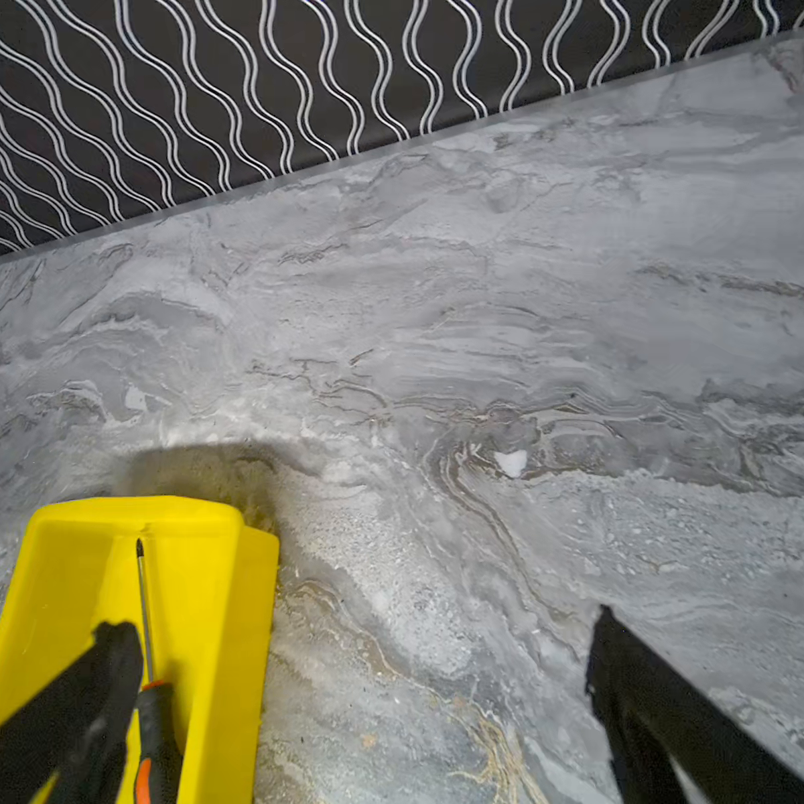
1. How far is the screwdriver from the end effector fingertips? Roughly is fine. Reply in plain English.
I'd put it at 11 inches.
